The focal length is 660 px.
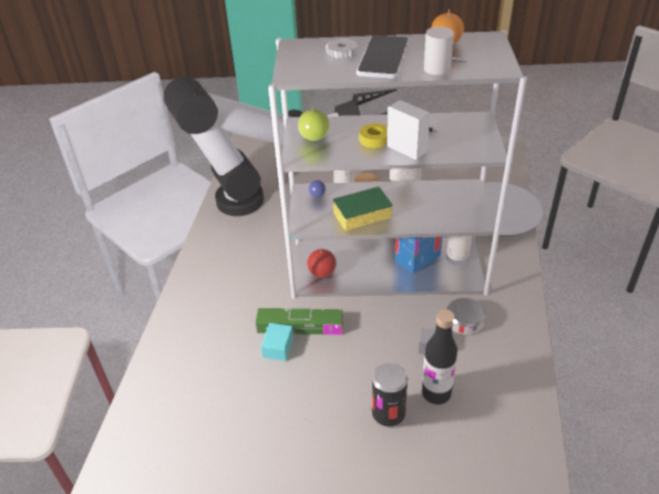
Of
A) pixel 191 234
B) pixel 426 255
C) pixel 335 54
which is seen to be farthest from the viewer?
pixel 191 234

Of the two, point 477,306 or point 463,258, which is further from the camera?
point 463,258

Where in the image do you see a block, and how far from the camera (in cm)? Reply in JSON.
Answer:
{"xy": [277, 341], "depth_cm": 140.6}

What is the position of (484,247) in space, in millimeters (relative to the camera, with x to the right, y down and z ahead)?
(386, 1, 1659)

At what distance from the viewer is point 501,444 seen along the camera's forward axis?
125.5cm

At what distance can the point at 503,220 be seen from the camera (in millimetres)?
1725

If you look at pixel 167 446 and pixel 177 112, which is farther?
pixel 177 112

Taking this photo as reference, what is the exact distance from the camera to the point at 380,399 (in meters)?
1.24

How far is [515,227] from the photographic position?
1.70m

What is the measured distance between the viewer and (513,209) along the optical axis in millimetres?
1757

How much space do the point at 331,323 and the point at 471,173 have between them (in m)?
0.70

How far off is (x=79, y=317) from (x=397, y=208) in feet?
5.57

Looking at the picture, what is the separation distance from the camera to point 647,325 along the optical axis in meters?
2.53

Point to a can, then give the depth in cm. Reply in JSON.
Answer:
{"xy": [466, 316], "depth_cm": 144.8}

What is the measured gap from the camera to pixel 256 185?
5.751ft

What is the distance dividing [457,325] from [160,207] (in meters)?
1.38

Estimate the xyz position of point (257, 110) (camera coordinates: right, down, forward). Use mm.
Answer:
(-184, -349, 1693)

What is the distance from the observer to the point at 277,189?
186.6cm

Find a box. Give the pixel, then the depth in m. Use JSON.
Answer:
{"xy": [408, 129], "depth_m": 1.282}

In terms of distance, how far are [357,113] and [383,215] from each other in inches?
18.88
